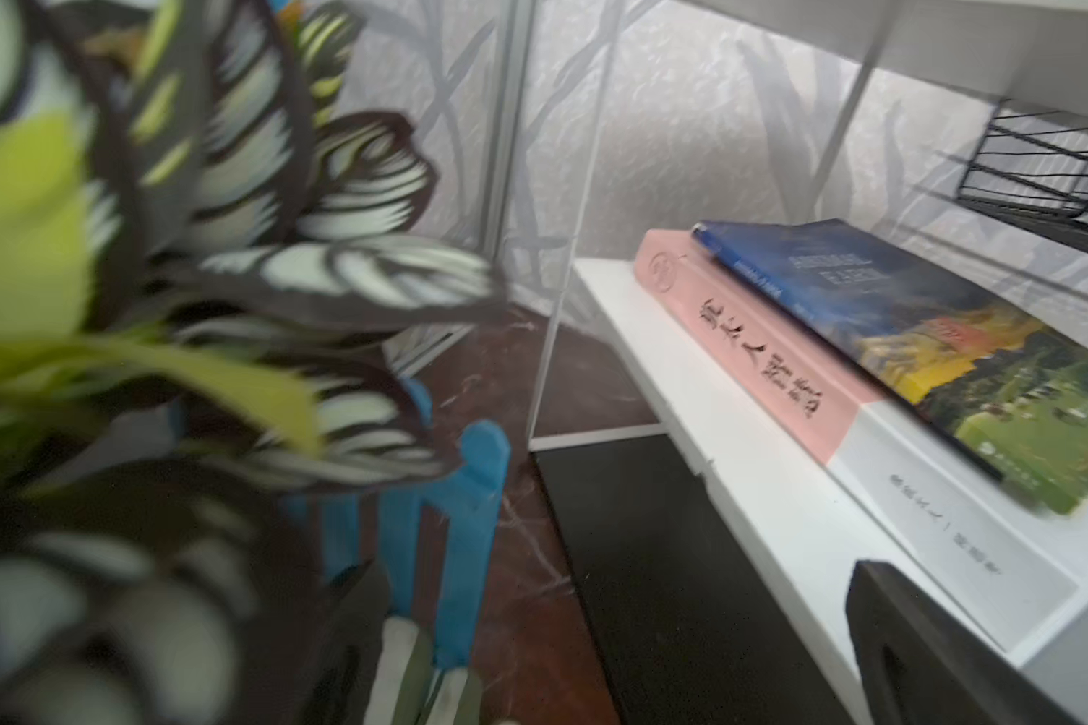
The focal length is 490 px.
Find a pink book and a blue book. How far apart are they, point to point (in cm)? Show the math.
Pink book: at (765, 349), depth ≈ 24.2 cm
Blue book: at (1059, 413), depth ≈ 19.9 cm
Difference across the image ≈ 11.0 cm
Depth difference = 24.2 − 19.9 = 4.3 cm
Straight-line distance = √(difference across the image² + depth difference²) = √(11.0² + 4.3²) = 11.8 cm
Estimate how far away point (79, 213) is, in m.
0.06
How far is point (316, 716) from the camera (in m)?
0.07
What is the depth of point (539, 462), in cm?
40.5
